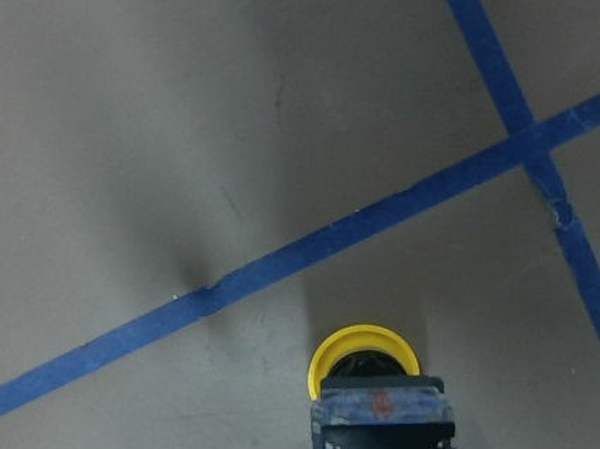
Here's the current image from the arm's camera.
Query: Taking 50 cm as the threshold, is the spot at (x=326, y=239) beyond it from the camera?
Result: no
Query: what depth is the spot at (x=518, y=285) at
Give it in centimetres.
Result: 22.5 cm
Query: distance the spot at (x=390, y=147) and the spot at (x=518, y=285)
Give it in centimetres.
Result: 6.6 cm
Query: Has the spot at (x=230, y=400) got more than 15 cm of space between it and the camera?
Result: yes
